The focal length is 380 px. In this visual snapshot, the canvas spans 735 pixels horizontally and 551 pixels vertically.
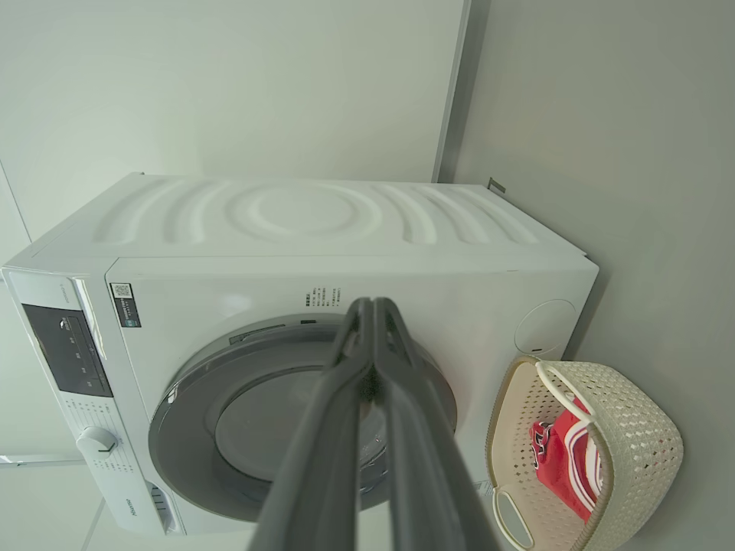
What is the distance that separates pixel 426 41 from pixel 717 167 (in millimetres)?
740

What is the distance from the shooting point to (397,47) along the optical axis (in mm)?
899

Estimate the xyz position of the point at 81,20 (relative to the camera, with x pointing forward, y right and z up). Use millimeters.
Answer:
(726, -590, 528)

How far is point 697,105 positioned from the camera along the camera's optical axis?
38.0cm

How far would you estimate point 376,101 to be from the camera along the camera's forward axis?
3.114 ft

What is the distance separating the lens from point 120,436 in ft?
1.665

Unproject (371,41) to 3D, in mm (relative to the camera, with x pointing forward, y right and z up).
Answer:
(882, 9, 555)

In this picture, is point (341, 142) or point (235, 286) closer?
point (235, 286)

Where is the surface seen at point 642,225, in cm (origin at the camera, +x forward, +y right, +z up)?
(44.4, 32.3, 5.9)

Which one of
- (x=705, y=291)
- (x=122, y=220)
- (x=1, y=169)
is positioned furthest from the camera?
(x=1, y=169)

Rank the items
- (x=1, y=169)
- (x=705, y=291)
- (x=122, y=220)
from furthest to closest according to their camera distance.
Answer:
(x=1, y=169) > (x=122, y=220) > (x=705, y=291)

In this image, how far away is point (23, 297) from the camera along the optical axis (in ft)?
1.277

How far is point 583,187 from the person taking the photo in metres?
0.537

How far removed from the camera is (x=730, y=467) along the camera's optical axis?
35.0 cm

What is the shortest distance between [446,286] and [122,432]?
0.484 meters

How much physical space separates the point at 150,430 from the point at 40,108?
2.586 feet

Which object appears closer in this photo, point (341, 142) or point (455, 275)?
point (455, 275)

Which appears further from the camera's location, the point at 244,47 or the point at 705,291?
the point at 244,47

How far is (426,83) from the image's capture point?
3.116ft

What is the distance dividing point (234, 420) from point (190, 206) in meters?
0.335

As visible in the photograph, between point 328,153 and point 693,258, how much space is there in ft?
2.639

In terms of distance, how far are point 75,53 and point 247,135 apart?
0.384 m

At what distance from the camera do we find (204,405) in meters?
0.500
